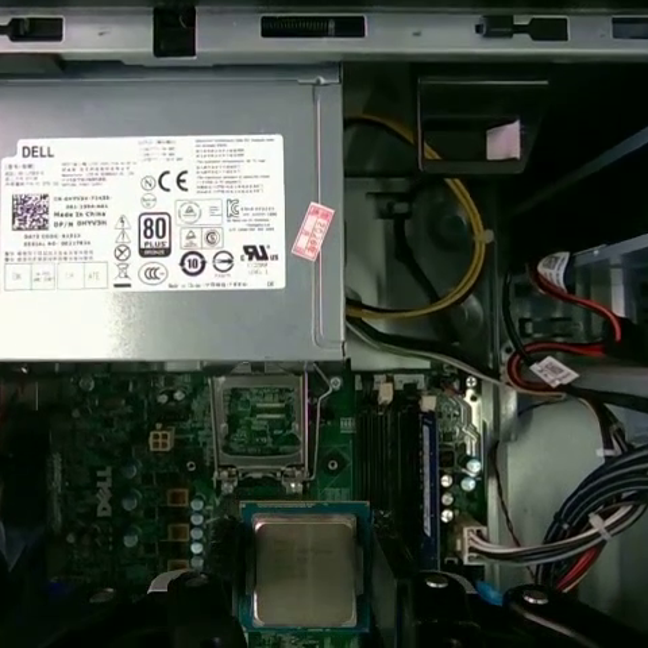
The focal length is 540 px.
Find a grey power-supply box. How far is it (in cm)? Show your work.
Location: (118, 216)
Edges: (100, 76), (100, 359)
Size in the image = 359 - 76 = 283 px
Real size ≈ 7.8 cm
Distance = focal length × real size / size in the image = 540 × 7.8 / 283 = 14.9 cm
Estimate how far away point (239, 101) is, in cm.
14.6
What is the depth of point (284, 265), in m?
0.145
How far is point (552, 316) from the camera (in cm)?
29.1
